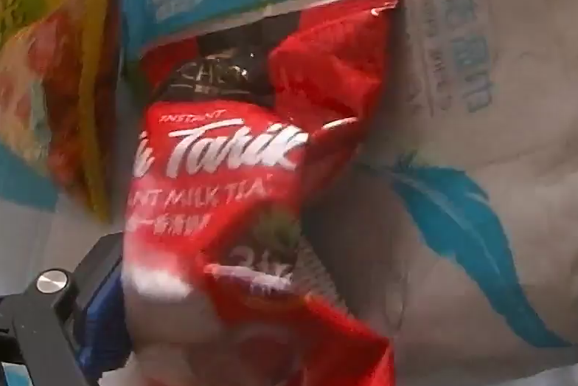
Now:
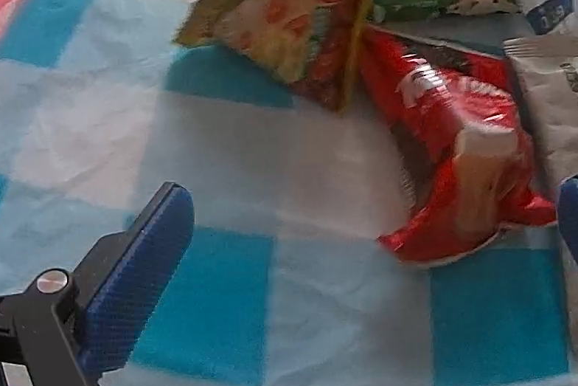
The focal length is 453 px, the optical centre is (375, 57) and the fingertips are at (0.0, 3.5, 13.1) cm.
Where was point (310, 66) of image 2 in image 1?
[48, 161]
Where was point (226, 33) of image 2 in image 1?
out of view
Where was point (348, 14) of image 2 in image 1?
[71, 84]
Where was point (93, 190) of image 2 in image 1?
out of view
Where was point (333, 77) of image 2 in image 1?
[75, 173]
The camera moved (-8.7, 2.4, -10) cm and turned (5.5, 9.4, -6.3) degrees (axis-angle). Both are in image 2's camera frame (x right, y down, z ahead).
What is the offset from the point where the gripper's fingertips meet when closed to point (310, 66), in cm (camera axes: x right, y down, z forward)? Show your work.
In image 1: (48, 161)
Lens distortion: too large to triangulate
Depth by eye ≈ 18.4 cm
Right of the camera = (x - centre x) * depth / focal length = (310 - 375) * 18.4 / 453 = -2.6 cm
Down from the camera = (y - centre y) * depth / focal length = (66 - 57) * 18.4 / 453 = 0.4 cm
Offset = (right, down, depth) - fingertips = (-2.6, 0.4, 18.4) - (0.0, 3.5, 13.1) = (-2.6, -3.1, 5.3) cm
Between the fingers? no
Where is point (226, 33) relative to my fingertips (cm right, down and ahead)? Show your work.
In image 1: out of view, so can't triangulate
Depth by eye ≈ 18.2 cm
Right of the camera ≈ -6.2 cm
Down from the camera ≈ -1.0 cm
Offset = (right, down, depth) - fingertips = (-6.2, -1.0, 18.2) - (0.0, 3.5, 13.1) = (-6.2, -4.5, 5.1) cm
Between the fingers? no
